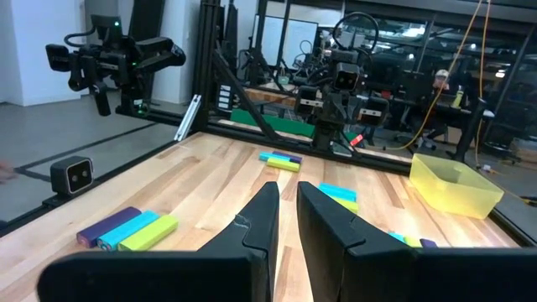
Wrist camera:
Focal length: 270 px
Q: Which gripper-frame move puts the fingers right at the purple rectangular bar at column 88, row 235? Tell me briefly.
A: 0.221 m left, 0.150 m down and 0.166 m forward to get there.
Q: you're the gripper. is the yellow-green block at column 149, row 235 less than 0.1 m from your fingertips?
A: no
